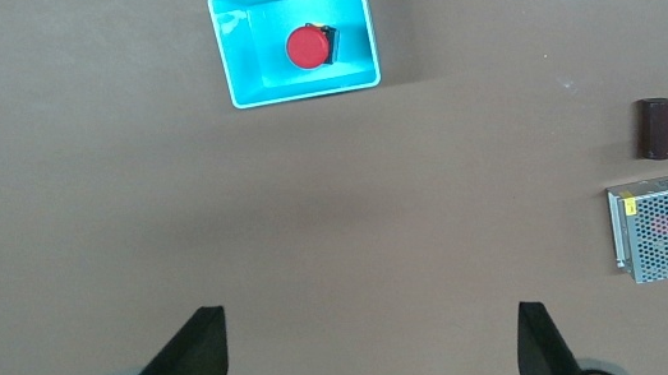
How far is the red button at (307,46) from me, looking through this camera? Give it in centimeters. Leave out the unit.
45
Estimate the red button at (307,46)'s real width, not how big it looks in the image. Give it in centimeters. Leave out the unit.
4
